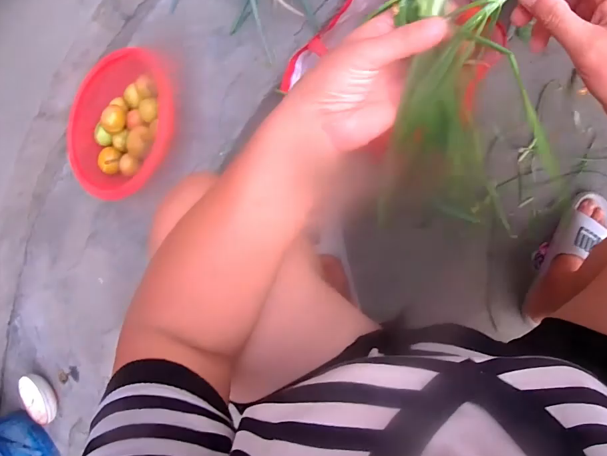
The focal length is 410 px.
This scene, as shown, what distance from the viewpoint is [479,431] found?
21.2 cm

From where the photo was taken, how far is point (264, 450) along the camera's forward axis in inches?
8.33

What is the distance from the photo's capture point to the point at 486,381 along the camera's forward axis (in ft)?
0.783

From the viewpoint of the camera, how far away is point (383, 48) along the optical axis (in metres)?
0.255

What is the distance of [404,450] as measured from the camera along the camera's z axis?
8.48 inches

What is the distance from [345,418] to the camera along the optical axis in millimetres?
236

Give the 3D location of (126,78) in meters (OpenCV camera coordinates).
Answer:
(-0.354, -0.265, 0.699)

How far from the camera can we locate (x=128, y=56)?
0.680m

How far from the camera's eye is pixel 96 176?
69.8cm

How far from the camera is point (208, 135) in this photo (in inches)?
27.66

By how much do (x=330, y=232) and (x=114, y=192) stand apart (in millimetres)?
410

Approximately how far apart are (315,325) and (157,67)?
51.1 cm

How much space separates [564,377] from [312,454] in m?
0.167

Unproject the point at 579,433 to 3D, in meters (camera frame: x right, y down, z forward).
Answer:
(0.144, 0.123, 0.172)

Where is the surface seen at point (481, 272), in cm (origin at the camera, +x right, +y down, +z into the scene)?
(35.7, 9.6, 77.6)
